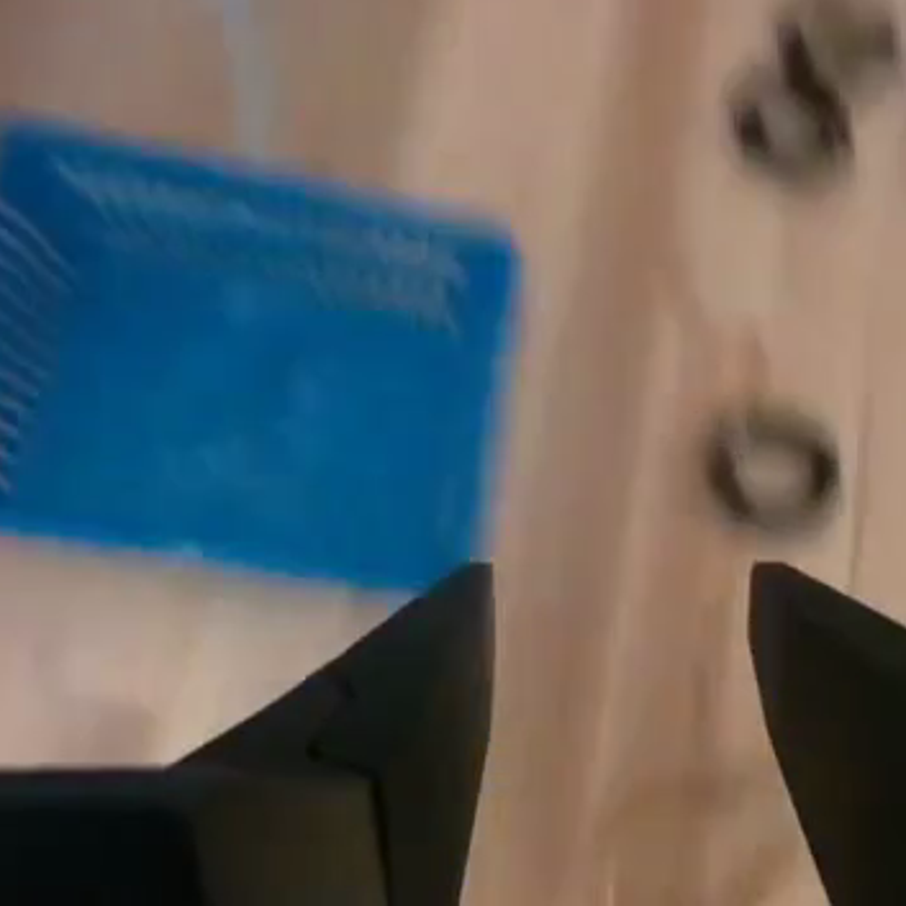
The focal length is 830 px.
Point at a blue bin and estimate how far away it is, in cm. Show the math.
Pixel: (206, 368)
Edges: (166, 550), (226, 162)
Size in the image = sqrt((226 - 166)**2 + (550 - 162)**2) = 393 px
True size ~ 12.0 cm
Depth = focal length * true size / size in the image = 830 * 12.0 / 393 = 25.3 cm
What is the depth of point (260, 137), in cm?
30.5
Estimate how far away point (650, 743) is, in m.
0.28
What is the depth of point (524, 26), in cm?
34.5
